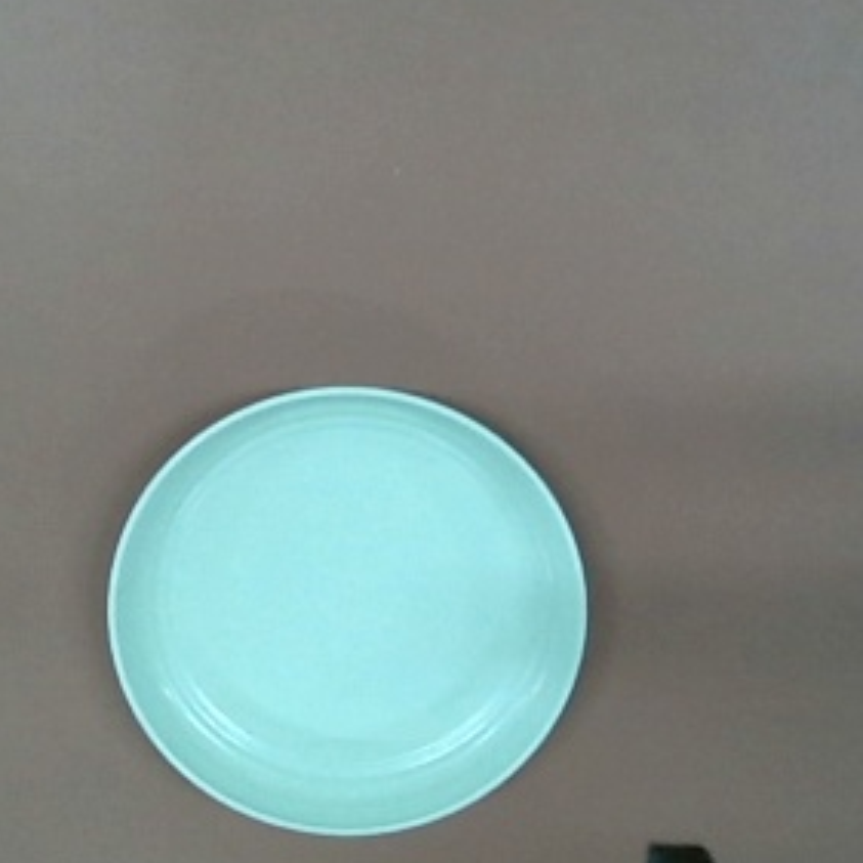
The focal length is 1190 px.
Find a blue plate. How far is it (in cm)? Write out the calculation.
Pixel: (348, 572)
Edge pixels: (109, 611), (585, 611)
Size in the image = 585 - 109 = 476 px
Physical size: about 19.8 cm
Depth = focal length * physical size / size in the image = 1190 * 19.8 / 476 = 49.5 cm
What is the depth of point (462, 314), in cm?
49.1
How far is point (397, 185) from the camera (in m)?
0.479
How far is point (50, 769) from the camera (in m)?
0.534
